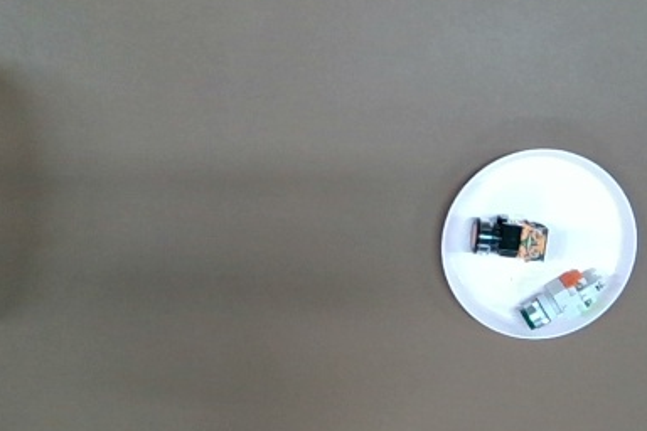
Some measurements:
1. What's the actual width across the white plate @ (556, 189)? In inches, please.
7.3 in.
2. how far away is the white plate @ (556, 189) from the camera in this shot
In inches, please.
24.2 in.
